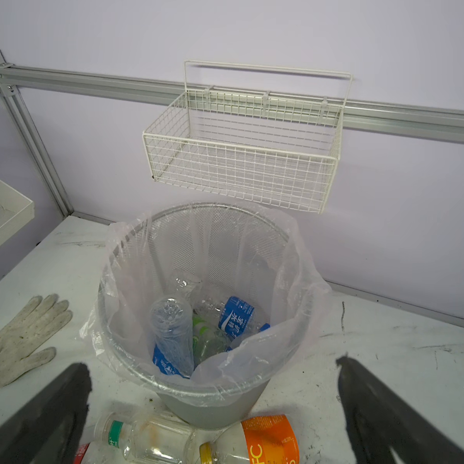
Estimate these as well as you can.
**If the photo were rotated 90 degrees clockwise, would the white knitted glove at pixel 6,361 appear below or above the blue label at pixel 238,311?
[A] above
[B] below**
[A]

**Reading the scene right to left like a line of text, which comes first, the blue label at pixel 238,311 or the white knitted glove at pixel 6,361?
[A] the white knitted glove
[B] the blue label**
[B]

